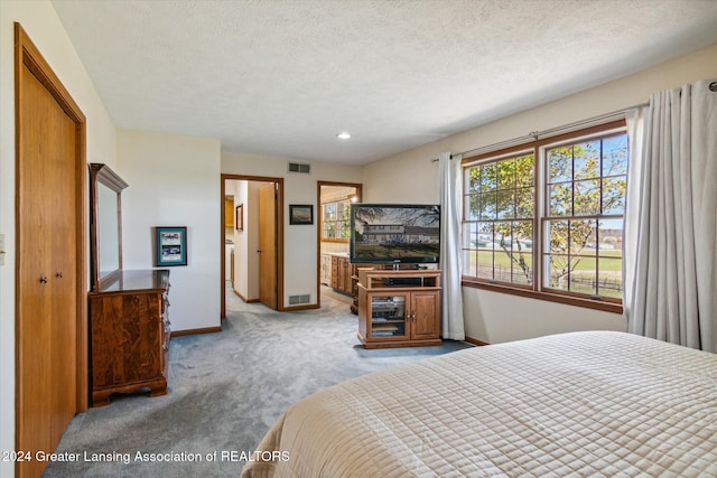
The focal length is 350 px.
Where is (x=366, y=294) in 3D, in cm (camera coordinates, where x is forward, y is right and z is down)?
(395, 9, 63)

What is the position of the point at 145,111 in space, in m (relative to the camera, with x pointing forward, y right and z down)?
(3.41, -2.06, -1.23)

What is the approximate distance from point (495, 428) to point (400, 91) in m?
2.60

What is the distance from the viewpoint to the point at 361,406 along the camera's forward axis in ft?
3.67

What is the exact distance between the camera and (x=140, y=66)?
2494mm

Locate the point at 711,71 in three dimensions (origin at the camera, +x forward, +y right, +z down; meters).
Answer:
(2.21, 2.21, -1.05)

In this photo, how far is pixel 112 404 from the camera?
256cm

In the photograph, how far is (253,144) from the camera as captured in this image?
15.3 feet

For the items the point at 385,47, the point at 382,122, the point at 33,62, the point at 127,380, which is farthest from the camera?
the point at 382,122

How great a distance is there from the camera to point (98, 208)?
9.05ft

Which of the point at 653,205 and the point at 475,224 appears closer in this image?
the point at 653,205

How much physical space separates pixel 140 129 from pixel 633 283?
4.95 metres

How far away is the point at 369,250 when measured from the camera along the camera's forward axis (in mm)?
4160

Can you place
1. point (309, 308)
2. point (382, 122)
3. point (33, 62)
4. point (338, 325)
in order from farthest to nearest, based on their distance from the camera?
point (309, 308)
point (338, 325)
point (382, 122)
point (33, 62)

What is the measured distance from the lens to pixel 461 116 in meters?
3.56

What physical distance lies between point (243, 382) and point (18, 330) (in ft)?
5.83

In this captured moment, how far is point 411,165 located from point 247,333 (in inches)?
123

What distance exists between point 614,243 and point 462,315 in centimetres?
172

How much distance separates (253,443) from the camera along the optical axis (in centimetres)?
209

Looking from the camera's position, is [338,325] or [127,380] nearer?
[127,380]

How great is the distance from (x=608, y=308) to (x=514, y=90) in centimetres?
188

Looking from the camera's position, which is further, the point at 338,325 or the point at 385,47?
the point at 338,325

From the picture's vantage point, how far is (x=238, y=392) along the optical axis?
276cm
